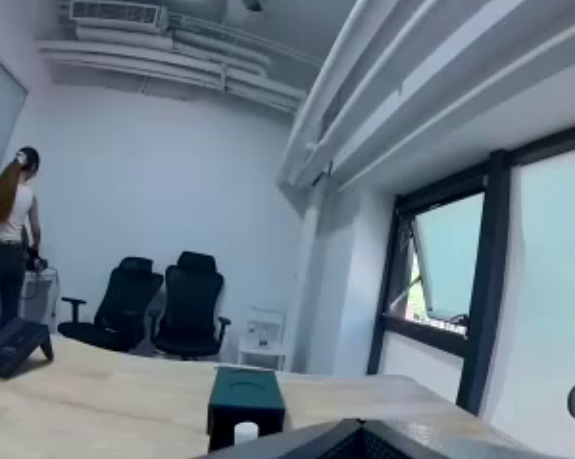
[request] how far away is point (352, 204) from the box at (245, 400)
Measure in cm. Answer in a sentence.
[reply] distance from the box at (245, 400) to point (352, 204) is roughly 182.7 cm
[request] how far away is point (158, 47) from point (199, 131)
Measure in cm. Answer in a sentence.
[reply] distance from point (199, 131) to point (158, 47) is roughly 87.4 cm
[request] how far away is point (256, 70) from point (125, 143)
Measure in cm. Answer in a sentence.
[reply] distance from point (125, 143) to point (256, 70) is roughly 140.7 cm
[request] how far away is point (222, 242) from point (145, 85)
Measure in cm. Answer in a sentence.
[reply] distance from point (145, 85) to point (222, 242) is roughly 184.6 cm
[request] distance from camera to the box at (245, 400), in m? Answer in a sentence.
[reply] In camera coordinates, the box at (245, 400) has a depth of 0.535 m.
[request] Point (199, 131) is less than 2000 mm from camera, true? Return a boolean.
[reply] false
